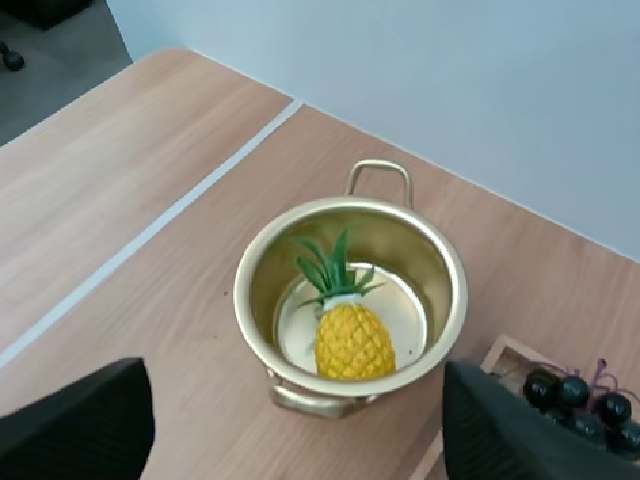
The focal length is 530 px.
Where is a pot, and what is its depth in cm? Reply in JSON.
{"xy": [421, 303], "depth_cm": 43.5}
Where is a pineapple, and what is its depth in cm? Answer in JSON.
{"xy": [354, 342], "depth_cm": 36.1}
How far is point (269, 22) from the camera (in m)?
0.55
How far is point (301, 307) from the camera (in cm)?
43.9
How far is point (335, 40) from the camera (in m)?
0.51
